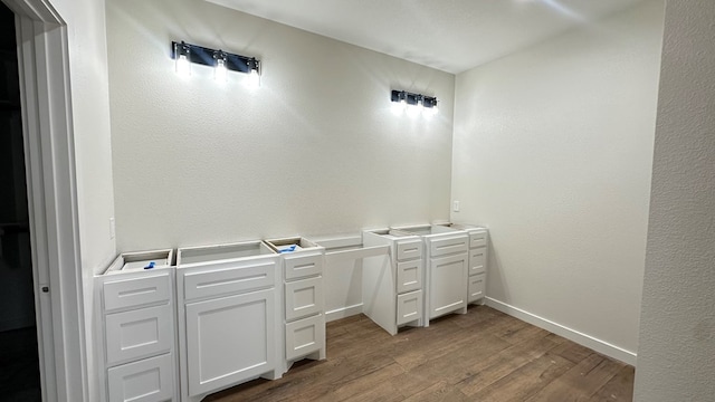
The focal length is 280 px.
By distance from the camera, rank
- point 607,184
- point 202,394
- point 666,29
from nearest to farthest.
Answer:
point 666,29
point 202,394
point 607,184

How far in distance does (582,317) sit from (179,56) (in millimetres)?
3796

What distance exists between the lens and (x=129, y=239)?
196cm

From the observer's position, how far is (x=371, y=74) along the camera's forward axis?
2883mm

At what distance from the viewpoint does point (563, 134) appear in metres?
2.50

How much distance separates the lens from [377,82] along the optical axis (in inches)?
115

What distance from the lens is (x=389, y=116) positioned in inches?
119

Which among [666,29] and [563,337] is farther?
[563,337]

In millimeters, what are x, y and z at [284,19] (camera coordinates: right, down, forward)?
(-599, -1486, 2326)

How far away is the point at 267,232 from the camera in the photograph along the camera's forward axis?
2.44 m

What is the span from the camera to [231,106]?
2225 millimetres

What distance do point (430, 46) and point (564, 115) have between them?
1.36 m

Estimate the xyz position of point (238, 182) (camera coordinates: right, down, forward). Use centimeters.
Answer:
(-96, -15, 229)

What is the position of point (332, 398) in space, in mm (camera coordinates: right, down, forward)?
(-159, 1250, 1801)

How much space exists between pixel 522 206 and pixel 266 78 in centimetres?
266

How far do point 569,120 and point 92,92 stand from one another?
3368 mm

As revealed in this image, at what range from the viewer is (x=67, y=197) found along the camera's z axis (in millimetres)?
1194

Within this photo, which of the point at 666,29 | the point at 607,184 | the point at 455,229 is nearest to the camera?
the point at 666,29

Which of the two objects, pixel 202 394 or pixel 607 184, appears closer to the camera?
pixel 202 394

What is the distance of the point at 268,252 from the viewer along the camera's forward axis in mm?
2182

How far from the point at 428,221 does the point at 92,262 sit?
2.95m

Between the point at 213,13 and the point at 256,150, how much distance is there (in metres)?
1.03
